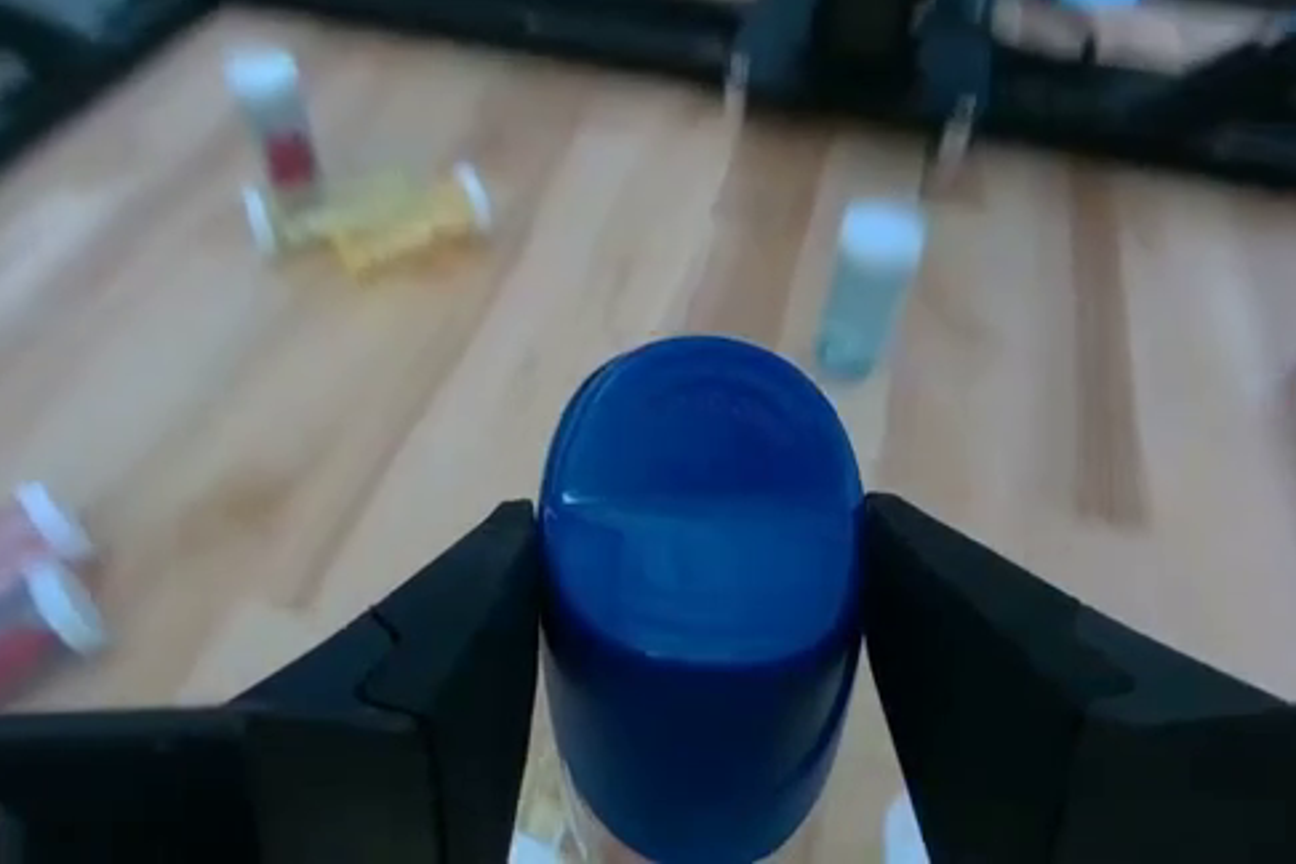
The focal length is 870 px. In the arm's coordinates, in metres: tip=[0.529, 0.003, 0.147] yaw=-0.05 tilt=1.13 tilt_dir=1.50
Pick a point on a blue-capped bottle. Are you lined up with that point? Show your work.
Blue-capped bottle: pixel (700, 545)
Spot straight below the gripper: (691, 542)
Error right in the picture ≈ -0.001 m
Error up in the picture ≈ -0.008 m
Picture right, in the arm's axes = (cos(yaw), sin(yaw)) = (cos(-0.05), sin(-0.05)) = (0.999, -0.050)
Picture up, in the arm's axes = (-sin(yaw), cos(yaw)) = (0.050, 0.999)
Move = error right * picture right + error up * picture up = -0.001 * (0.999, -0.050) + (-0.008) * (0.050, 0.999) = (-0.001, -0.008) m
New position = tip + move = (0.529, 0.003) + (-0.001, -0.008) = (0.528, -0.005) m
Distance to move = sqrt((-0.001)^2 + (-0.008)^2) = 0.008 m
Lined up (within 0.02 m)? 0.008 < 0.02, so yes
